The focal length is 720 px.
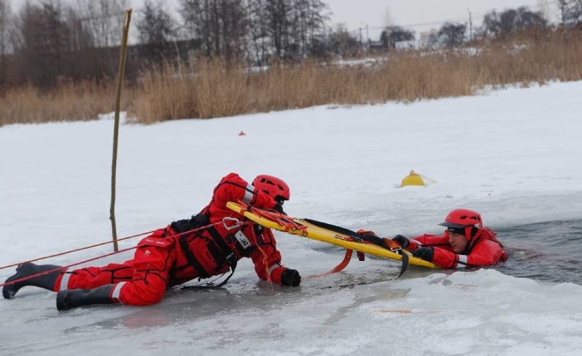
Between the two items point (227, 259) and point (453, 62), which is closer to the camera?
point (227, 259)

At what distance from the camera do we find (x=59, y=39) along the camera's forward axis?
40.8 metres

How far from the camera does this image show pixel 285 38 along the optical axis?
113 feet

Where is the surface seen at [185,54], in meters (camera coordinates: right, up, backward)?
(-5.21, 6.10, -35.31)

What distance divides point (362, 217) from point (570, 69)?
14383 millimetres

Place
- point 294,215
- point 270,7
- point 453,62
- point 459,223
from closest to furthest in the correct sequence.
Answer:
point 459,223, point 294,215, point 453,62, point 270,7

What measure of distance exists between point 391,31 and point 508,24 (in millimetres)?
8534

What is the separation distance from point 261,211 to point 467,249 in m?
1.85

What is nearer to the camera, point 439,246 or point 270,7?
point 439,246

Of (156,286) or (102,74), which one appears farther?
(102,74)

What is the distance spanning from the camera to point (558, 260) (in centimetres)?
540

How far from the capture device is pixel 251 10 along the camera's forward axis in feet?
113

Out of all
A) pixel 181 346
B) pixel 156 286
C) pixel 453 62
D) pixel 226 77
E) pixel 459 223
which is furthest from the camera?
pixel 453 62

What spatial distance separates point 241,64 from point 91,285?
41.5 feet

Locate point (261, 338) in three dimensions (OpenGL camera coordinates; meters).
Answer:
(-0.15, -0.83, -3.70)

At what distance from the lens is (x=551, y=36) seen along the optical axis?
21.1 meters

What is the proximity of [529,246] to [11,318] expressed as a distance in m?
3.95

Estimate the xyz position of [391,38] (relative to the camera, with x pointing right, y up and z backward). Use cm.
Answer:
(727, 1006, -5166)

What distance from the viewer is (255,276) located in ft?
17.6

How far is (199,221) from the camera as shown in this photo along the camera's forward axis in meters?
4.99

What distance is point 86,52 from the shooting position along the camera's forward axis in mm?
40250

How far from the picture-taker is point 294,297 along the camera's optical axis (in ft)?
15.1

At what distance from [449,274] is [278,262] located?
120 centimetres
